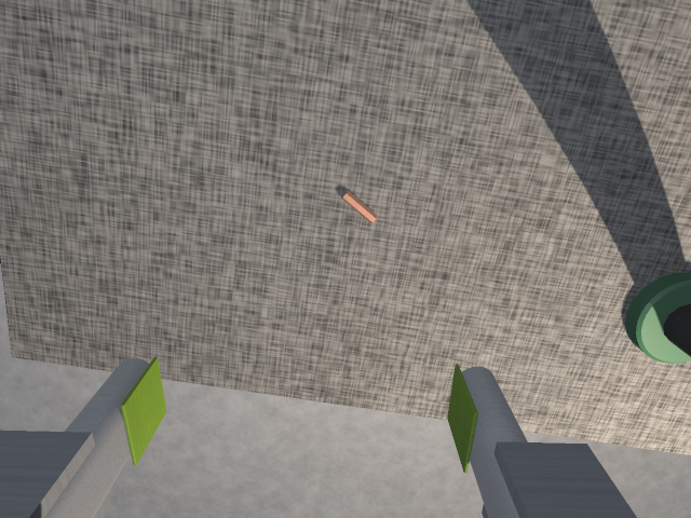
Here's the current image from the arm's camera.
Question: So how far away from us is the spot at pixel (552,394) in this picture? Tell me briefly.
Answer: Around 45.3 cm.

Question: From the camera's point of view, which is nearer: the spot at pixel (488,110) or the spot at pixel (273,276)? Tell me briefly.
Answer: Looks like the spot at pixel (488,110).

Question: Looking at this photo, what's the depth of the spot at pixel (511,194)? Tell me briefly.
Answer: About 38.0 cm from the camera.

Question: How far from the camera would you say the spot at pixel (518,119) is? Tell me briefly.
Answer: It's roughly 35.8 cm from the lens.

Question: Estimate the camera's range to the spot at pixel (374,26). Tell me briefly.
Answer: 33.5 cm from the camera.

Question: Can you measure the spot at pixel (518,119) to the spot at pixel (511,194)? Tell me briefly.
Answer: They're about 6.4 cm apart.

